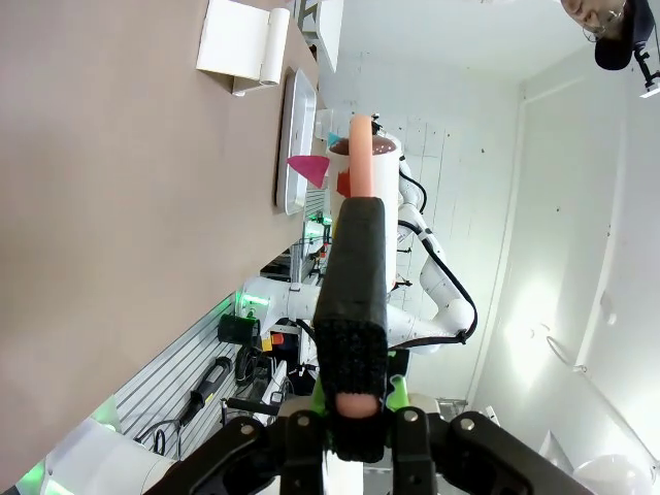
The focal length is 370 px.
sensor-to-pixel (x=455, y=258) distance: 4.05 m
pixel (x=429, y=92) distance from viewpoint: 3.81 m
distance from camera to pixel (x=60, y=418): 0.23 m
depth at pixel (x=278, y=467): 0.10 m
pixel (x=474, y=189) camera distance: 3.92 m
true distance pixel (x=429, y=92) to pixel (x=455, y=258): 1.88 m
